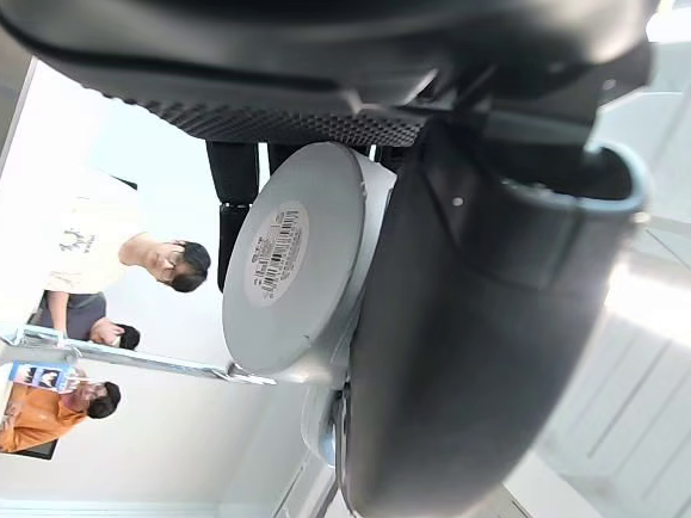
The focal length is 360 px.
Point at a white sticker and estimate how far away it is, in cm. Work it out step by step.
Location: (278, 247)
Opposite edges: (259, 304), (294, 201)
Apparent size = sqrt((294 - 259)**2 + (304 - 201)**2) = 109 px
Real size ~ 2.7 cm
Distance from the camera = focal length * real size / apparent size = 360 * 2.7 / 109 = 8.9 cm
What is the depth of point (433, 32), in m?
0.042
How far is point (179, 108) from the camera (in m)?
0.065
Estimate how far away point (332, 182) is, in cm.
8.3
